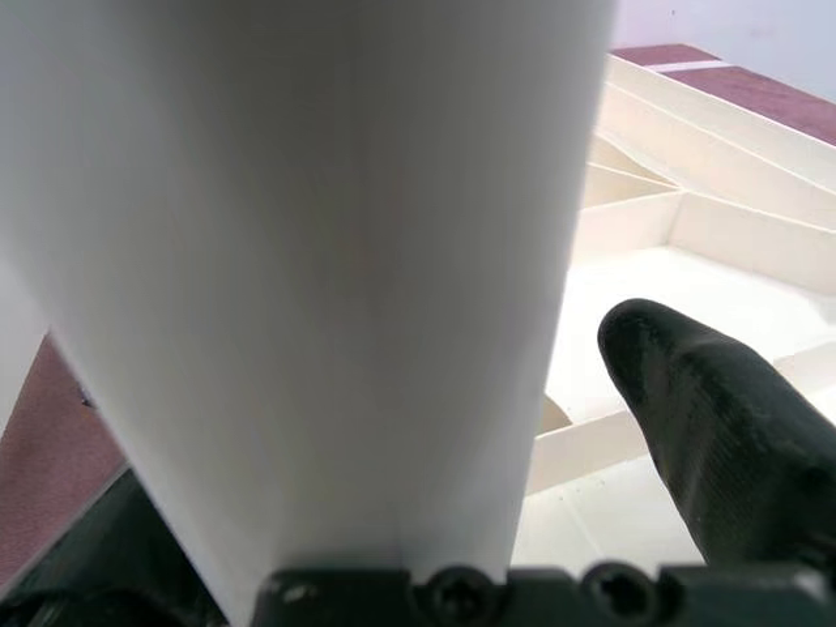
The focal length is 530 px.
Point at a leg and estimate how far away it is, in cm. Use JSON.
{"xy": [315, 261], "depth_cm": 4.5}
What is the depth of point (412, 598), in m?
0.053
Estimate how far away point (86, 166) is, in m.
0.041
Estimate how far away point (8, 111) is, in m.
0.040
